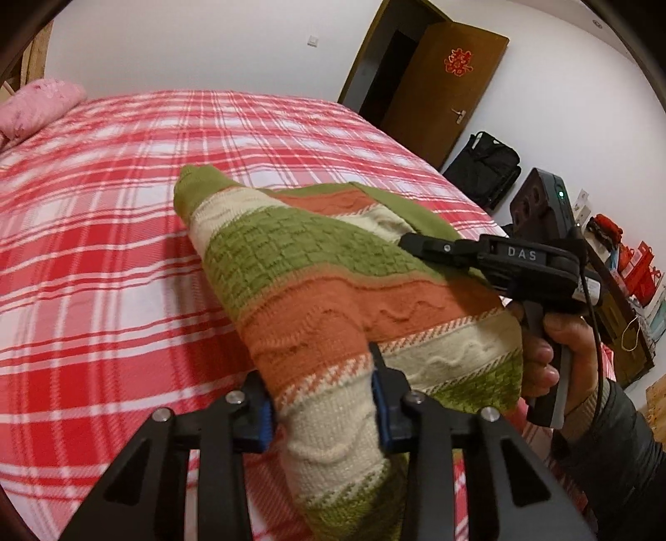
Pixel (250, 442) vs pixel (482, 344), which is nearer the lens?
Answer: pixel (250, 442)
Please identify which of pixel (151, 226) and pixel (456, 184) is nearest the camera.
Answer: pixel (151, 226)
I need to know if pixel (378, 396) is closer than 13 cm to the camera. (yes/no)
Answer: yes
